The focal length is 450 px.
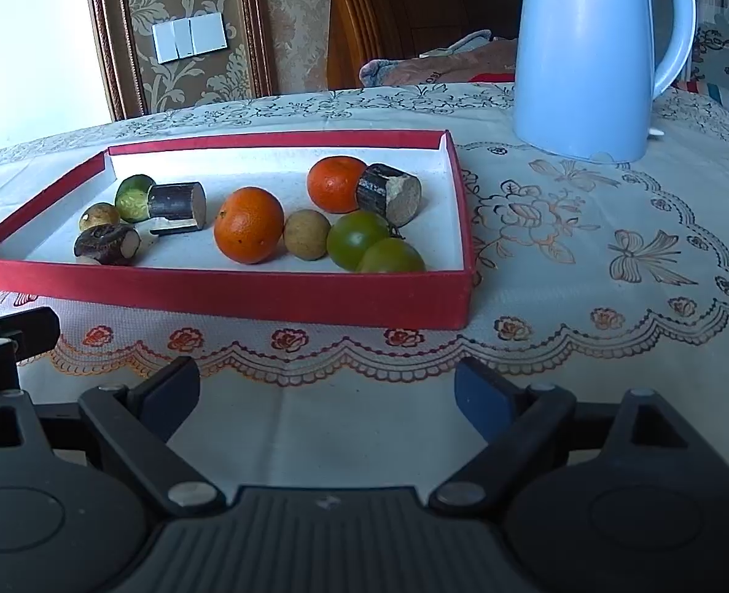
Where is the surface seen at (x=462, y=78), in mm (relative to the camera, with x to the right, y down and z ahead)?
(250, -529, 1021)

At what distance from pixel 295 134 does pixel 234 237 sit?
14.8cm

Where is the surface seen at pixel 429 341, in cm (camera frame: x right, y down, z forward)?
(3.0, 2.1, 20.8)

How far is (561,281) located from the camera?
9.33 inches

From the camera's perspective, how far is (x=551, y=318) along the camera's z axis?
21.4 centimetres

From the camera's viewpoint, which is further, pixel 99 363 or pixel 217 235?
pixel 217 235

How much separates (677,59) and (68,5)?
1019 mm

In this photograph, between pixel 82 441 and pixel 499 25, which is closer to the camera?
pixel 82 441

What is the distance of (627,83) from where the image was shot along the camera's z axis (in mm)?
337

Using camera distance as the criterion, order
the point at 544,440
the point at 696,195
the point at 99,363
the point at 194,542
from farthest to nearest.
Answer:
the point at 696,195
the point at 99,363
the point at 544,440
the point at 194,542

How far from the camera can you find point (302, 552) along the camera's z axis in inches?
1.91

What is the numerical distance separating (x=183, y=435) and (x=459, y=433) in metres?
0.11

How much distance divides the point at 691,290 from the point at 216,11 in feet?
3.44

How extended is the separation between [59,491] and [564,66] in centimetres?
44.2

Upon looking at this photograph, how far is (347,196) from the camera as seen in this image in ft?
0.94

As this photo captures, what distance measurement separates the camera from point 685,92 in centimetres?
65.5

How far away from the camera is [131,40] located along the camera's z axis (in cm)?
74.8

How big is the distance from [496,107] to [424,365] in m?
0.43

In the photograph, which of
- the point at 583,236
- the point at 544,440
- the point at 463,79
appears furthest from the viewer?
the point at 463,79

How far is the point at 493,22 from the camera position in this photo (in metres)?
1.56

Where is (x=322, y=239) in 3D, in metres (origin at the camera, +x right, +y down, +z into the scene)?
(-0.023, -0.031, 0.252)

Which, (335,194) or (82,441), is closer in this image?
(82,441)

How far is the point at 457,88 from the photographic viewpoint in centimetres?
60.3
